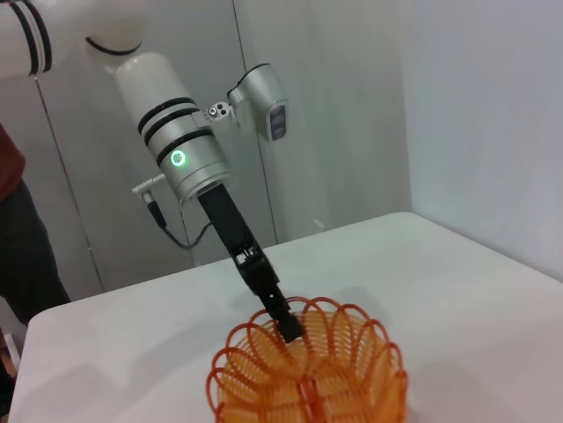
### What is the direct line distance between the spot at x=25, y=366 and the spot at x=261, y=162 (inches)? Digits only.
57.1

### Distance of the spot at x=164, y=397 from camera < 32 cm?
no

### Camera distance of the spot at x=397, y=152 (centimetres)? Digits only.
108.0

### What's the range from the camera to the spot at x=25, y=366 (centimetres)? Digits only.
60.2

